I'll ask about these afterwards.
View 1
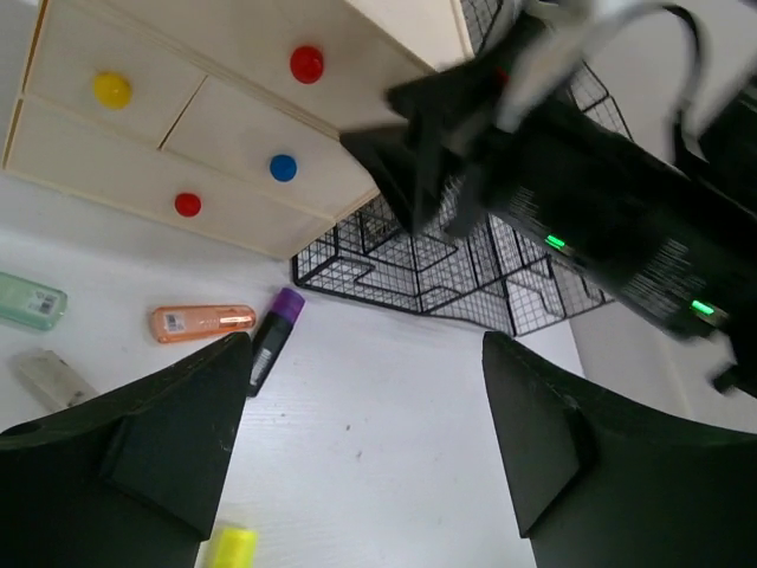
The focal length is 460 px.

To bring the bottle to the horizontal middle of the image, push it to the right.
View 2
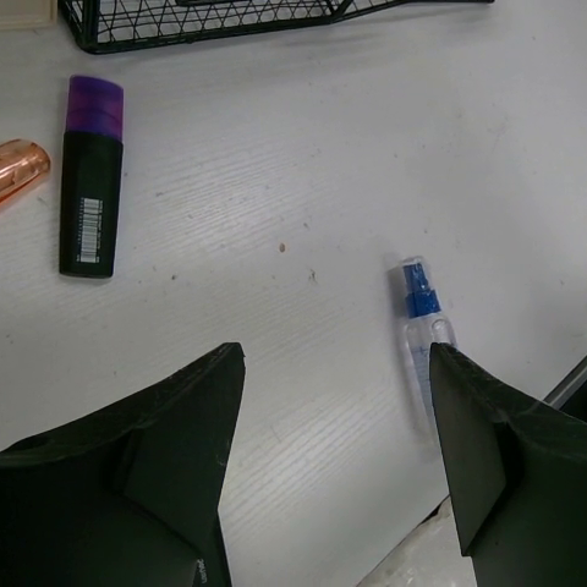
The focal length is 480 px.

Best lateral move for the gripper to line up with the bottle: left.
